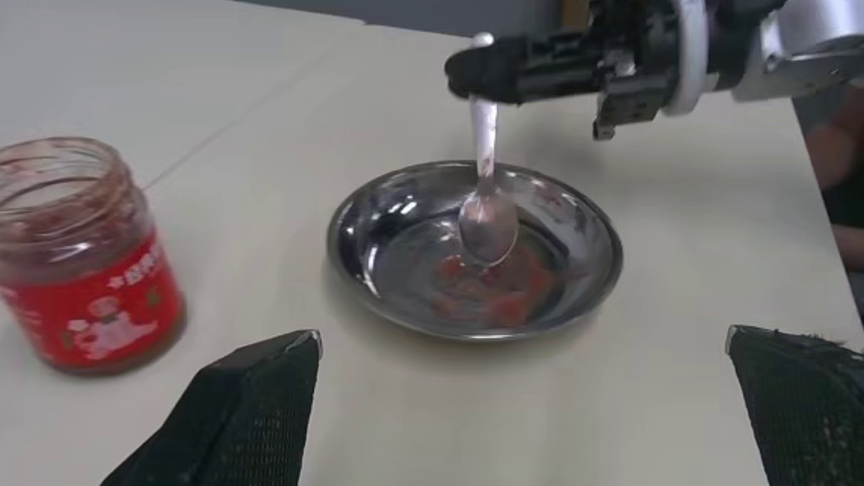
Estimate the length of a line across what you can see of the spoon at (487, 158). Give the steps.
Real size: about 8.0 cm
Edges: (487, 101), (487, 263)
Size in pixels = 263 - 101 = 162 px
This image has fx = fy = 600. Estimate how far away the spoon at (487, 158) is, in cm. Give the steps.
Depth = focal length * real size / size in pixels = 600 * 8.0 / 162 = 29.6 cm
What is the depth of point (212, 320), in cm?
26.5
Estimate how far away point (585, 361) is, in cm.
26.0
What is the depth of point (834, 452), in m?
0.07
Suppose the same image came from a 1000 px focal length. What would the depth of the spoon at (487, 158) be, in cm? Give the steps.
Depth = focal length * real size / size in pixels = 1000 * 8.0 / 162 = 49.4 cm
